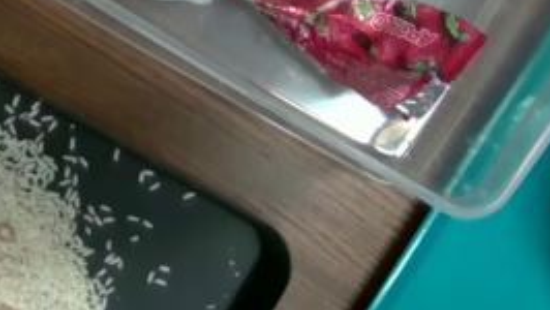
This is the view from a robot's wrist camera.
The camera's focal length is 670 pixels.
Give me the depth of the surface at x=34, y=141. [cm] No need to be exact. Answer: 34
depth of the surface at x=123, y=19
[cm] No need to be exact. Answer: 27
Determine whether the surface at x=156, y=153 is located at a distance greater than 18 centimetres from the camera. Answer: yes
